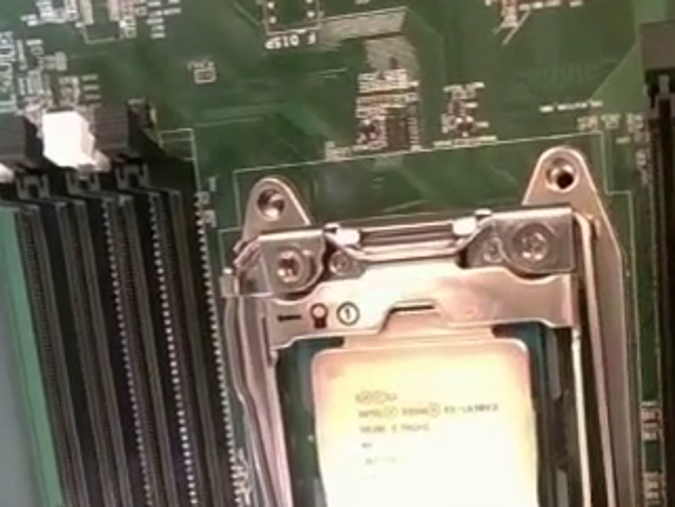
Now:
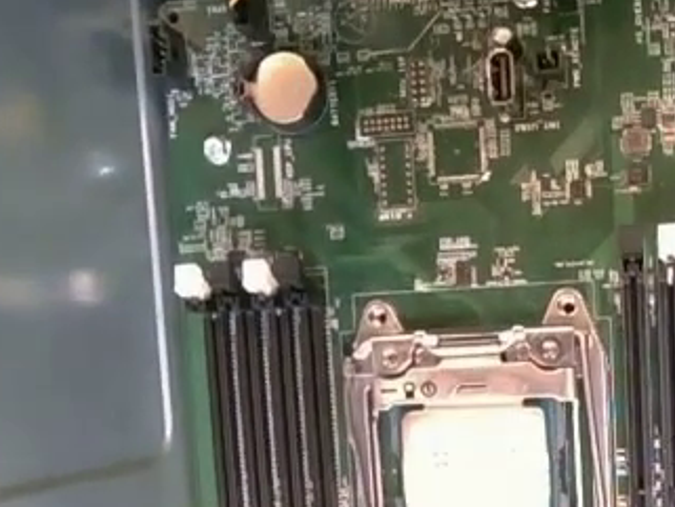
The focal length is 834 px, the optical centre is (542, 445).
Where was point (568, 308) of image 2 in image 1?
[563, 178]
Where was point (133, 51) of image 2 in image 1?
out of view
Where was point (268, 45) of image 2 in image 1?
out of view
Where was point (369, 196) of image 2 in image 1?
[248, 11]
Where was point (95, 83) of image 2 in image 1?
out of view
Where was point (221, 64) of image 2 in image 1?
out of view
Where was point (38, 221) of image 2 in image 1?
out of view
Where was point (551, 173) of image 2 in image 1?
out of view
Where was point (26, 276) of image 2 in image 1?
out of view
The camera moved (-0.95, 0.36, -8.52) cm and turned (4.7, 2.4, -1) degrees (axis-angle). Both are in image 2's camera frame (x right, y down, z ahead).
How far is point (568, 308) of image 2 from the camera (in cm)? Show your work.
Match in image 1: (563, 178)
Lens distortion: small
Without the rotation = (563, 178) rotated by (-4.7, -2.4, 1) degrees = (532, 252)
Shift in y = 252 − 308 = -56 px
Pixels from centre = 252 − 445 = -193 px
Depth = (focal length × move down − pixels from centre × move ahead) / shift = (834 × 0.36 − (-193) × (-8.52)) / (-56) = (300.24 − 1644.36) / (-56) = -1344.12 / (-56) = 24.0 cm
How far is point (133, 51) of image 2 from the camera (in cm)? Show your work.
Match in image 1: out of view, so can't triangulate
Estimated depth ≈ 23.8 cm
